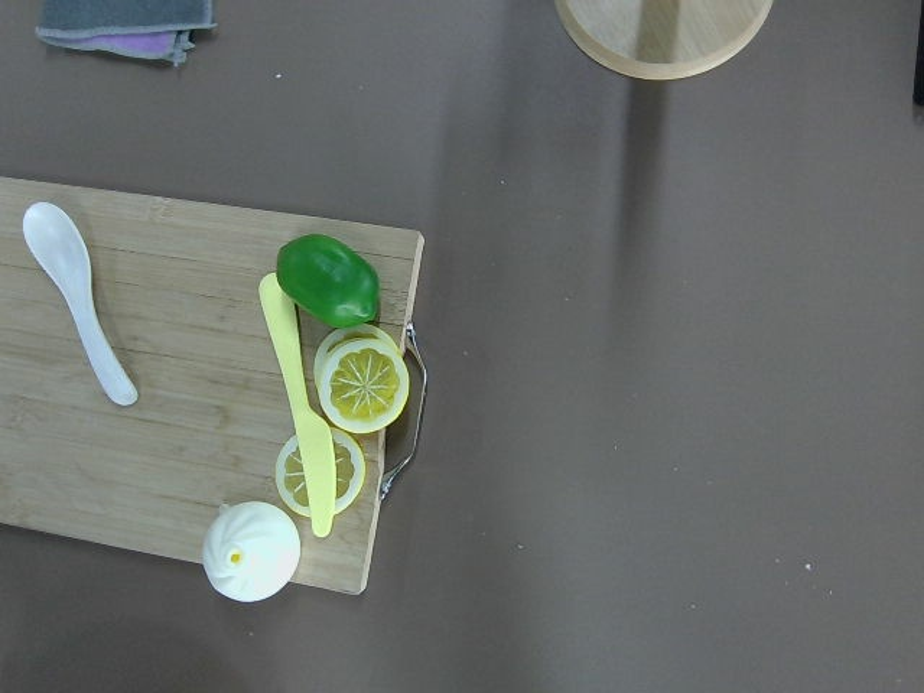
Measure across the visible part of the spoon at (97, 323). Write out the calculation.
Physical size ≈ 14.9 cm
Edge pixels: (34, 203), (137, 398)
Size in the image = sqrt((137 - 34)^2 + (398 - 203)^2) = 221 px
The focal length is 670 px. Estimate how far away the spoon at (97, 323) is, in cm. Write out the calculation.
Depth = focal length * physical size / size in the image = 670 * 14.9 / 221 = 45.2 cm
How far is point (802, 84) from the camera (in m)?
0.442
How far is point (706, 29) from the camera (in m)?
0.441
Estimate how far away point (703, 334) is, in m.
0.431
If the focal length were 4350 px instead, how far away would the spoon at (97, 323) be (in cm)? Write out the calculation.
Depth = focal length * physical size / size in the image = 4350 * 14.9 / 221 = 293.3 cm
